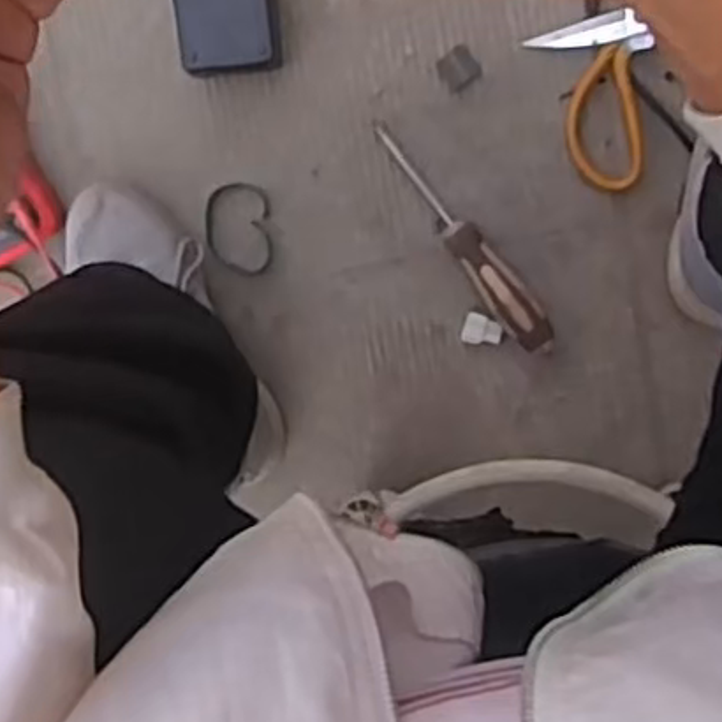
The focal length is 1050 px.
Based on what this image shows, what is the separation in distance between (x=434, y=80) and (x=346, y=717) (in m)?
0.56

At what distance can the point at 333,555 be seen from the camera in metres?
0.36

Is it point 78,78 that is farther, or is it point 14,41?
point 78,78

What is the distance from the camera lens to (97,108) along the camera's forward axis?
79.7 cm

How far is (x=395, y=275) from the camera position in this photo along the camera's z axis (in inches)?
31.34

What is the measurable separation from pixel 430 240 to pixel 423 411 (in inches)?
5.19

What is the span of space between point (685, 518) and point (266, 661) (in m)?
0.28

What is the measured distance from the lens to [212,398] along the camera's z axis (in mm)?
723

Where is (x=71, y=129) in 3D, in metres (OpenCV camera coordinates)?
(-0.225, -0.180, 0.806)

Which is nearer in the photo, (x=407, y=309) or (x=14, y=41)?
(x=14, y=41)

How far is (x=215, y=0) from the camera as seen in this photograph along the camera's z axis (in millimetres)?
721

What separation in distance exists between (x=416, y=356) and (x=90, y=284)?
0.25 meters

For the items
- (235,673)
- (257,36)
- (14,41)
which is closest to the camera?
(14,41)

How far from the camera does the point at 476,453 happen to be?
32.02 inches

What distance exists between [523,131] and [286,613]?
0.53 metres

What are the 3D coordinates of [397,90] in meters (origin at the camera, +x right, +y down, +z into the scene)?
(0.027, -0.202, 0.770)

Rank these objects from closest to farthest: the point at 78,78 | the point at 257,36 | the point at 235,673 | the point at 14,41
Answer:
1. the point at 14,41
2. the point at 235,673
3. the point at 257,36
4. the point at 78,78

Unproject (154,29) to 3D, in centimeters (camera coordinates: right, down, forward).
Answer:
(-15.3, -24.6, 76.3)

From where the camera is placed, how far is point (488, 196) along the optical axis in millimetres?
787

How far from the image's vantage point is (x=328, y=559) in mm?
362

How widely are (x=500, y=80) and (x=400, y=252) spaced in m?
0.15

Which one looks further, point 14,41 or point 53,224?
point 53,224

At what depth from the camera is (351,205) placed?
789 mm
